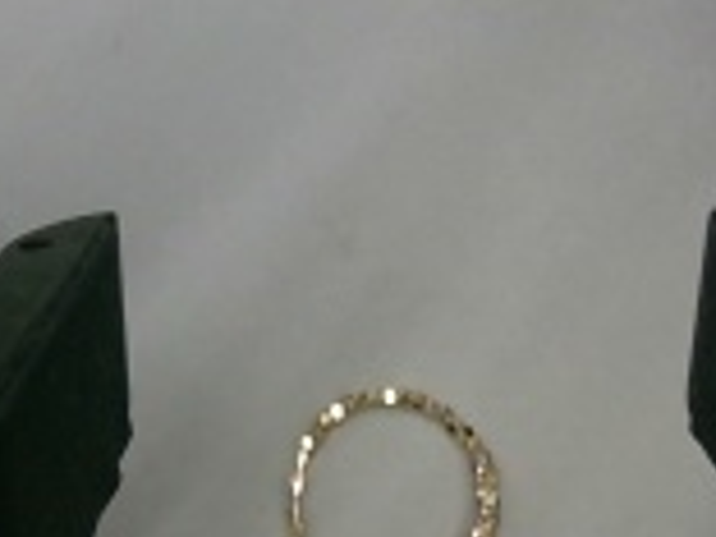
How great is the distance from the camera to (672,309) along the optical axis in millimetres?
222

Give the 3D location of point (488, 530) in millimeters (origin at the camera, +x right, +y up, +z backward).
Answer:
(26, -52, -201)

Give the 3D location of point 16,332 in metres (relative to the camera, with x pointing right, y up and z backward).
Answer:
(-0.027, -0.005, -0.077)

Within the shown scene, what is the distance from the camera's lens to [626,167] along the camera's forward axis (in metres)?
0.235

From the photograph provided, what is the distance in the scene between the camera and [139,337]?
215mm

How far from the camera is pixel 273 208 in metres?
0.228

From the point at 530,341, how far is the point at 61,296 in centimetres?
14.8

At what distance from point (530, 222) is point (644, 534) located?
0.233 feet

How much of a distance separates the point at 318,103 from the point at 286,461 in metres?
0.086

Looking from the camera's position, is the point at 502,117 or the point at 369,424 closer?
the point at 369,424

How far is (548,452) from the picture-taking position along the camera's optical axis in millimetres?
209

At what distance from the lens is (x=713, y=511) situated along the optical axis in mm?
205

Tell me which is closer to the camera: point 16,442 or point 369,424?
point 16,442

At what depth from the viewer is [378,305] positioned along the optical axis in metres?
0.220

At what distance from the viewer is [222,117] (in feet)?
0.776

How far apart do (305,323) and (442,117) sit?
0.062 m

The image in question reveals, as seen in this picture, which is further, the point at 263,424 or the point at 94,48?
the point at 94,48

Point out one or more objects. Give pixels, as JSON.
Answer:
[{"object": "ring", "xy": [397, 497]}]
